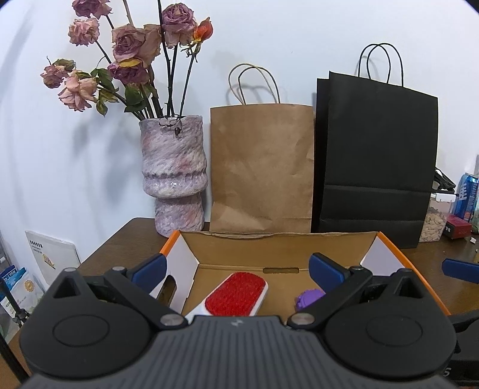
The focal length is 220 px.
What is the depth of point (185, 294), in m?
0.28
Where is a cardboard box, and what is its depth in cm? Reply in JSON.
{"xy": [278, 258], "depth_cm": 33.9}
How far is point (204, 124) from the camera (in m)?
0.46
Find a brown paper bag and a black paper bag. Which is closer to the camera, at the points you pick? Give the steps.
Brown paper bag: pixel (262, 145), depth ≈ 40.7 cm
Black paper bag: pixel (376, 131), depth ≈ 32.5 cm
Comparison: 32.5 < 40.7
Answer: black paper bag
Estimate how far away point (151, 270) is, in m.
0.12
